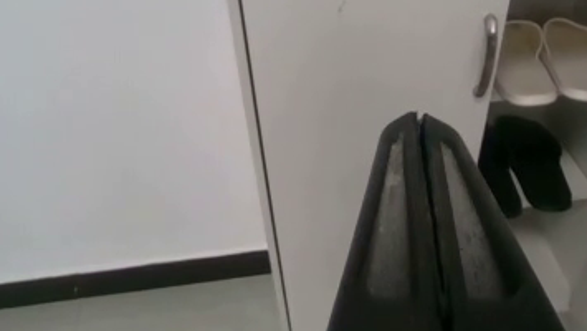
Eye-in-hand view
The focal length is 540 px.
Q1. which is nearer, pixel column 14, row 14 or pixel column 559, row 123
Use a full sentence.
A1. Of pixel column 559, row 123 and pixel column 14, row 14, the one nearer the lens is pixel column 14, row 14.

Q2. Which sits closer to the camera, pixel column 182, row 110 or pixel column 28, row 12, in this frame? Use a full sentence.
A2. Of pixel column 182, row 110 and pixel column 28, row 12, nearest the camera position is pixel column 28, row 12.

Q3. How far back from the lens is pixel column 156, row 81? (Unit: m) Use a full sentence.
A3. The photo places pixel column 156, row 81 at a depth of 0.797 metres.

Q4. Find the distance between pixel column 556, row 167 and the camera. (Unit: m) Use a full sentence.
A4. The depth at pixel column 556, row 167 is 0.782 metres.

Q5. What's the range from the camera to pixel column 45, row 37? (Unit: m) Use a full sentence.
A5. The camera is separated from pixel column 45, row 37 by 0.745 metres.

